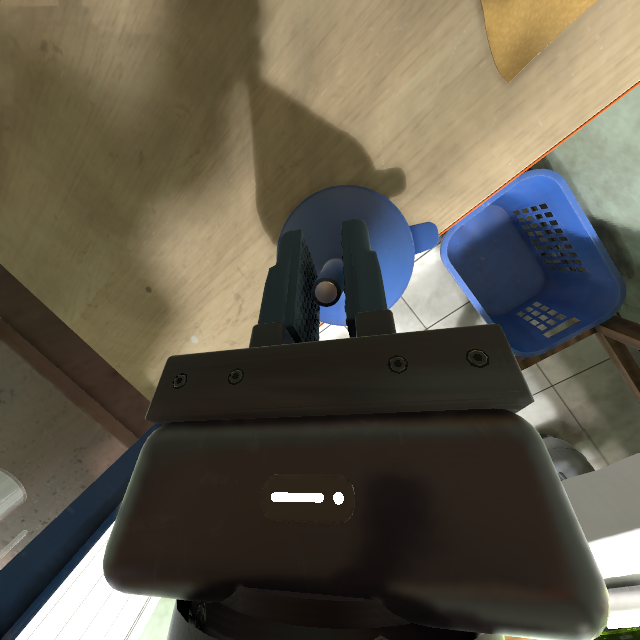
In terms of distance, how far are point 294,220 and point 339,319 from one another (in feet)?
0.286

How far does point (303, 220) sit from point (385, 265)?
0.069m

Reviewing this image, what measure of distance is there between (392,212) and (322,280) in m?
0.123

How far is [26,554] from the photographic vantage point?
211 mm

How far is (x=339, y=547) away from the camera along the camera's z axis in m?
0.045

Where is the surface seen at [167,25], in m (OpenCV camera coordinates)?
(-0.128, -0.246, 0.213)

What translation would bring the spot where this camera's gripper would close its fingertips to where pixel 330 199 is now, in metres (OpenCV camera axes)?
(0.003, -0.057, 0.060)

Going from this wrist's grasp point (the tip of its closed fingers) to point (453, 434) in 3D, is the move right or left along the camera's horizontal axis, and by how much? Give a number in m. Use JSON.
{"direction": "right", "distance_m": 0.022}

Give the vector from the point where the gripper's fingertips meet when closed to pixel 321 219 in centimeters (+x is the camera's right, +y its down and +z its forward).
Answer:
(-0.4, -3.8, 4.9)

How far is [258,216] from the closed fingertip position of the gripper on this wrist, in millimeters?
159

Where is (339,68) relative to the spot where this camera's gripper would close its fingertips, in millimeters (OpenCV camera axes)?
(11, -172, 79)

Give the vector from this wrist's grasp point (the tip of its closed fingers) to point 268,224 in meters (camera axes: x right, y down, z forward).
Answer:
(-0.056, -0.064, 0.127)

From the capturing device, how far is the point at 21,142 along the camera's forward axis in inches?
10.37

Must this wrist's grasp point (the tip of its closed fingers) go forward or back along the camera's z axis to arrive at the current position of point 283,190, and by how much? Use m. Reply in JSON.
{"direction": "forward", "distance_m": 0.115}

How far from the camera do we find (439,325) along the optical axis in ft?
3.993

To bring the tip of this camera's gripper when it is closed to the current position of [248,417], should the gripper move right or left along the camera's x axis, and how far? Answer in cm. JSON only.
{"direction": "left", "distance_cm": 2.3}

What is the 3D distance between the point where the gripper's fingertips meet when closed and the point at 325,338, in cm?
120.5

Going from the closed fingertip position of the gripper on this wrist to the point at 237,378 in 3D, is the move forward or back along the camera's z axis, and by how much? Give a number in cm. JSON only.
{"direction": "back", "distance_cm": 5.8}

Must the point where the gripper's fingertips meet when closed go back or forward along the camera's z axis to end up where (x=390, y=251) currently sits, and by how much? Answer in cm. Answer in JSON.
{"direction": "forward", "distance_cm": 5.2}

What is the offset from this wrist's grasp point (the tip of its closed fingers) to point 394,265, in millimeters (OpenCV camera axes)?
(50, -8, 58)
